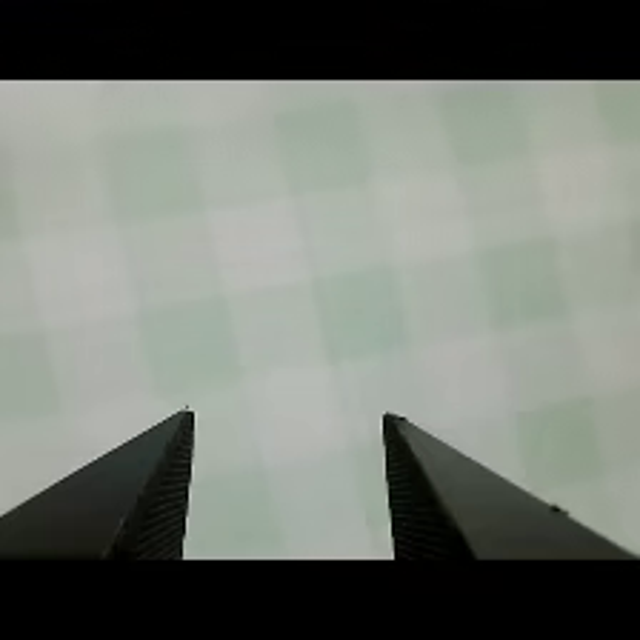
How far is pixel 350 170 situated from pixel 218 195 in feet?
0.200

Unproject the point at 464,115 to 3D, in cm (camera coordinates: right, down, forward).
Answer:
(7.8, -10.1, 32.2)

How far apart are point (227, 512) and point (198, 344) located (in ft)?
0.243

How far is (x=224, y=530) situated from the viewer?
0.296 m

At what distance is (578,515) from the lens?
0.317 m

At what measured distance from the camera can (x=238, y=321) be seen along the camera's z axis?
0.989 ft

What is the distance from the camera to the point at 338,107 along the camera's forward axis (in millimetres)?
314

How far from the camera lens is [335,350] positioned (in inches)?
12.06

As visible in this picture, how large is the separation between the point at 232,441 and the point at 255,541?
4.4cm

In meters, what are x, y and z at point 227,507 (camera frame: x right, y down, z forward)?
(-0.031, 0.076, 0.297)

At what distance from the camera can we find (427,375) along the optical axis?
0.311 m

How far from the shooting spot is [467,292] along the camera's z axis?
31.6 centimetres

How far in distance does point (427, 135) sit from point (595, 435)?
0.526 feet

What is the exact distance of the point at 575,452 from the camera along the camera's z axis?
0.318 metres

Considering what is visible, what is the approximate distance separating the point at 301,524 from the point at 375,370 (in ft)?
0.247

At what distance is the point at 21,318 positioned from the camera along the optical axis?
29.0cm

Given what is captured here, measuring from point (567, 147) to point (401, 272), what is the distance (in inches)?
4.07

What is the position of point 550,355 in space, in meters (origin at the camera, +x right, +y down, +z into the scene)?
(0.117, 0.011, 0.320)
